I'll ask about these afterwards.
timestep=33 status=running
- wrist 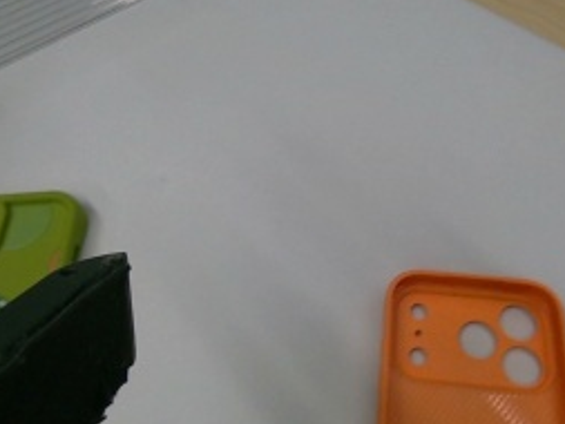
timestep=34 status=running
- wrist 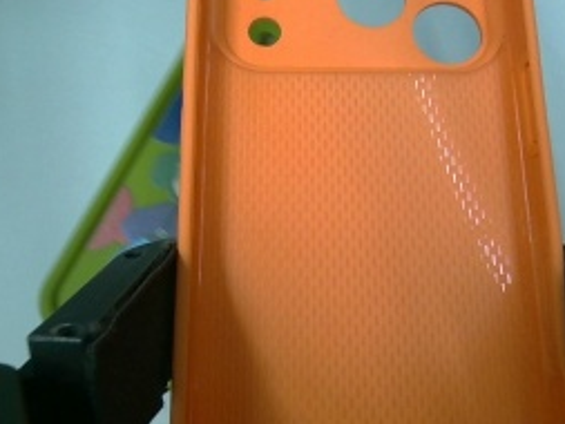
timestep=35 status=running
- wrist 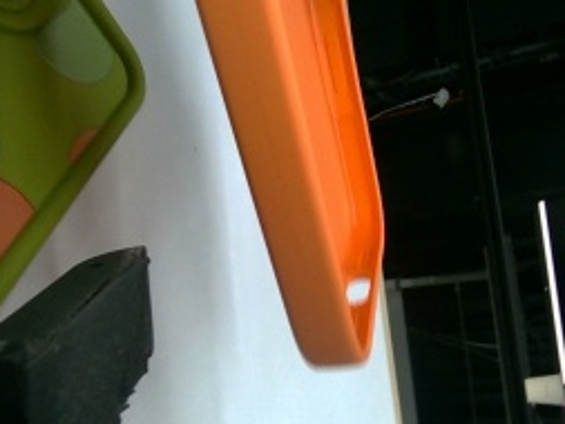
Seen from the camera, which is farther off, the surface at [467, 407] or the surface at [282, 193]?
The surface at [467, 407]
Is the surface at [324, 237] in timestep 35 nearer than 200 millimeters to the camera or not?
Yes
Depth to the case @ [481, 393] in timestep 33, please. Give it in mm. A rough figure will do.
Approximately 187 millimeters
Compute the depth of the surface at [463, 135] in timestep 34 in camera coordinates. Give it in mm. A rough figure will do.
Approximately 97 millimeters
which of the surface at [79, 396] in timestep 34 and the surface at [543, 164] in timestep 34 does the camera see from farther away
The surface at [543, 164] in timestep 34
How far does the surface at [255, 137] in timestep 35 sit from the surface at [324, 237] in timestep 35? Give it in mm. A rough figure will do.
Approximately 20 millimeters
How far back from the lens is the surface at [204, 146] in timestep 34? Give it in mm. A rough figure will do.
Approximately 97 millimeters
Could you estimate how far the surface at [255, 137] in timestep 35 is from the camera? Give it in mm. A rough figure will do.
Approximately 76 millimeters
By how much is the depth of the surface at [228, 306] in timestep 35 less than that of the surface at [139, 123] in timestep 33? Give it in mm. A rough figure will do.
80 millimeters
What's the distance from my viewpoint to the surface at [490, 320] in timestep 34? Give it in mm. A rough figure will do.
Approximately 89 millimeters
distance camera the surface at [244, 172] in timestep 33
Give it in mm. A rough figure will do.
Approximately 263 millimeters
